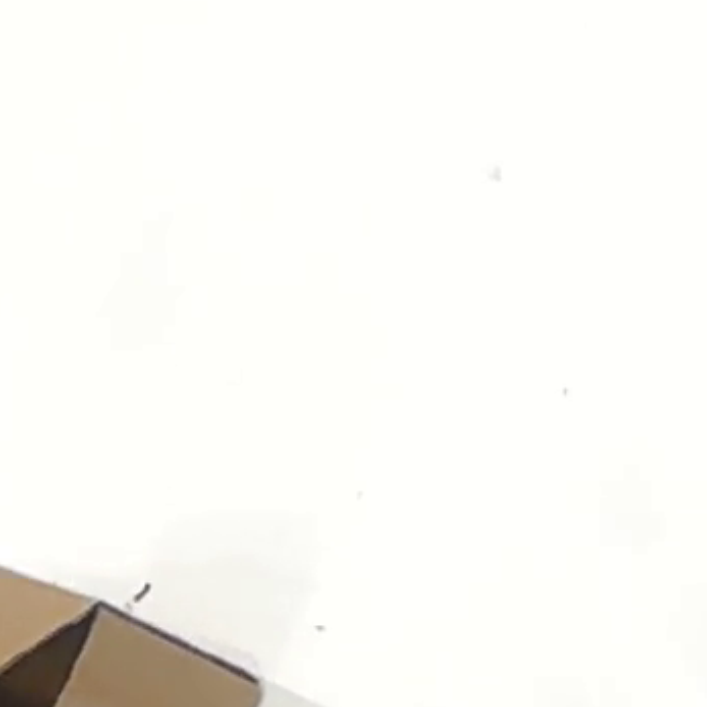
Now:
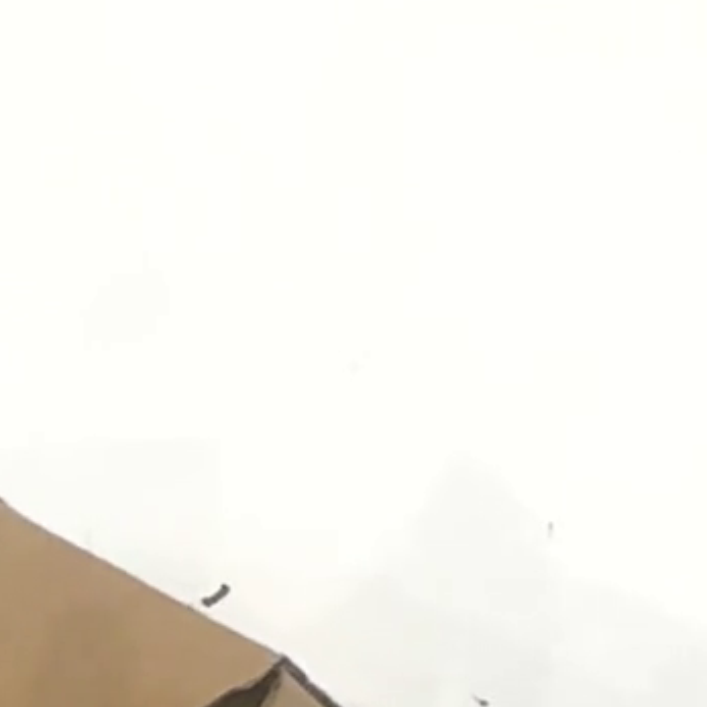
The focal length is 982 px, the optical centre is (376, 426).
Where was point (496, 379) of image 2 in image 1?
[312, 398]
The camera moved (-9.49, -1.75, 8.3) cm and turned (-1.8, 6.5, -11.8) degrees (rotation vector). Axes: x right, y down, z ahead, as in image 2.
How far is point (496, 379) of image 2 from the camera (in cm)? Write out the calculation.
In image 1: (312, 398)
Lens distortion: small
With the camera's turn undone = (312, 398) rotated by (1.8, -6.5, 11.8) degrees = (210, 342)
Parallax in x = 210 - 496 = -286 px
Pixels from centre = 210 - 376 = -166 px
Depth = (focal length · move right - pixels from centre · move ahead) / parallax = (982 · (-9.49) - (-166) · 8.3) / (-286) = (-9319.18 - (-1377.8)) / (-286) = -7941.38 / (-286) = 27.8 cm
